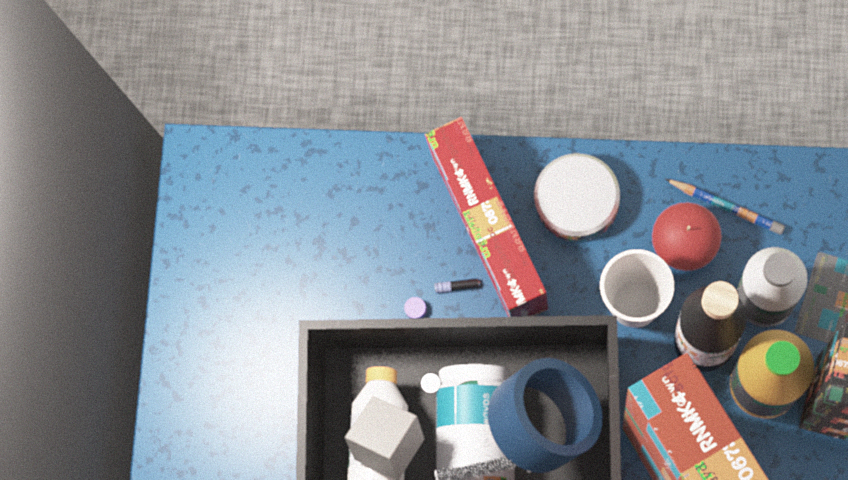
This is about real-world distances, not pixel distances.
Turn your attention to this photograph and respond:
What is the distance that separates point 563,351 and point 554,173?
178 mm

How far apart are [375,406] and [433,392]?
0.457 feet

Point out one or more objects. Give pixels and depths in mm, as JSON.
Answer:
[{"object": "pencil", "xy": [729, 206], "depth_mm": 1771}]

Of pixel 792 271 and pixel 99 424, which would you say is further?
pixel 99 424

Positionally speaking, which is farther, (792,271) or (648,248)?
(648,248)

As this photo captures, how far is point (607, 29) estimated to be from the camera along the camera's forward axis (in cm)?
279.6

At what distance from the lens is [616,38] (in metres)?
2.791

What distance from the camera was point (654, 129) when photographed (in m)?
2.753

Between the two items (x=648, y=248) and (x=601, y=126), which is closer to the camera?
(x=648, y=248)

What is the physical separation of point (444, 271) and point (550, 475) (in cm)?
23.2

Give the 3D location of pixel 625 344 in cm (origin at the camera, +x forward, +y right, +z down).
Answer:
(176.0, 20.1, 10.4)

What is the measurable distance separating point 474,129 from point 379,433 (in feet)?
3.996

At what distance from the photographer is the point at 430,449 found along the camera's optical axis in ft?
5.747

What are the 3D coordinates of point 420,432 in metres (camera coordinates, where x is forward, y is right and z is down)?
(1.649, -0.003, 0.180)

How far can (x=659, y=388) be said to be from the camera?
56.84 inches

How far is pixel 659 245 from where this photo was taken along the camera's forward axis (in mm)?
1731

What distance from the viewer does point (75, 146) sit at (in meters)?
1.638

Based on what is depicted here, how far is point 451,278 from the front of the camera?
5.875 ft
